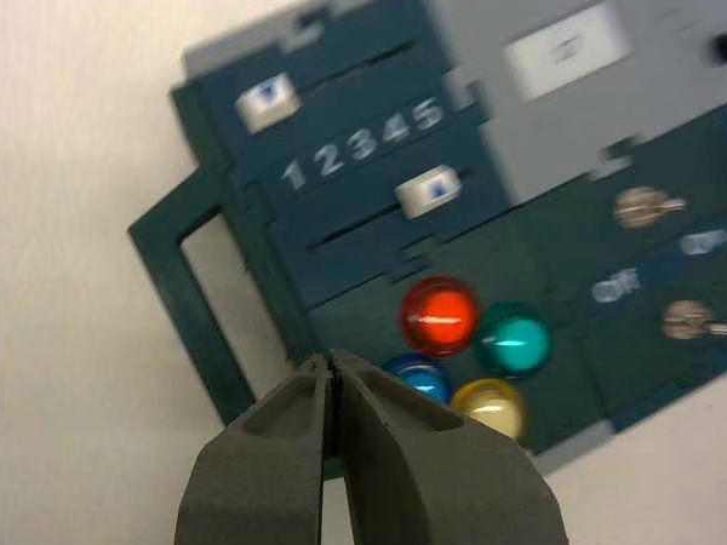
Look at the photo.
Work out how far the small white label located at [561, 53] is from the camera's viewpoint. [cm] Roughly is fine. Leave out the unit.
22
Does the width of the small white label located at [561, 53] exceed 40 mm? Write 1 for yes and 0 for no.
0
